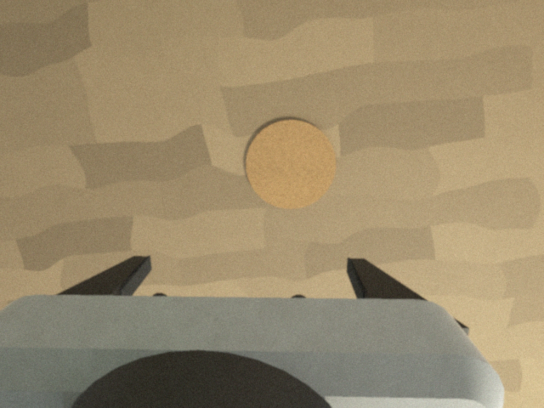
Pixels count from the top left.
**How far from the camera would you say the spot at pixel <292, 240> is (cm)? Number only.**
41.5

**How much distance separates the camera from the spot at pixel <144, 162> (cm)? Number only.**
39.8

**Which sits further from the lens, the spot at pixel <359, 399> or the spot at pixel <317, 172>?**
spot at pixel <317, 172>

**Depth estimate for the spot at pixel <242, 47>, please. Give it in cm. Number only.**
36.0

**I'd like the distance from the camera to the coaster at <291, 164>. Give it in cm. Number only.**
38.7

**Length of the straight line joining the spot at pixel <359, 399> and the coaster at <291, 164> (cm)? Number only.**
33.3

